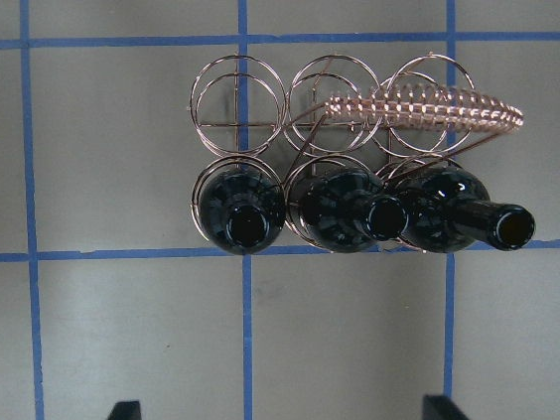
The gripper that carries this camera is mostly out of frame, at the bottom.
- Check the distance from my fingertips to the bottle located at x=453, y=213.
- 20.2 centimeters
